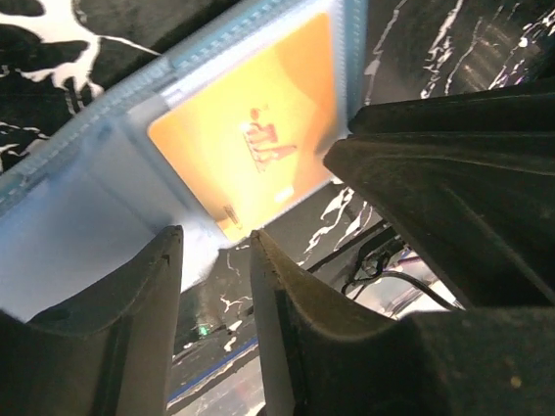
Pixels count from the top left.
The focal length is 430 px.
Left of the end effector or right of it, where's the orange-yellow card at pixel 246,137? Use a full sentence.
Compared with the jaws, the orange-yellow card at pixel 246,137 is off to the right.
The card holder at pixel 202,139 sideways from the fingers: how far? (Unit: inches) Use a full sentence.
To line the gripper up with the card holder at pixel 202,139, it needs to move 0.1 in left.
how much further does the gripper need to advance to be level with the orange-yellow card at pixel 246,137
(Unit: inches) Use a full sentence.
Depth-wise, along the approach, the orange-yellow card at pixel 246,137 lies in front of the fingers by 0.5 in.
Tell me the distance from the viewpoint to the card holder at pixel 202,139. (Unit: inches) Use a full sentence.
The distance between the lens and the card holder at pixel 202,139 is 4.7 in.
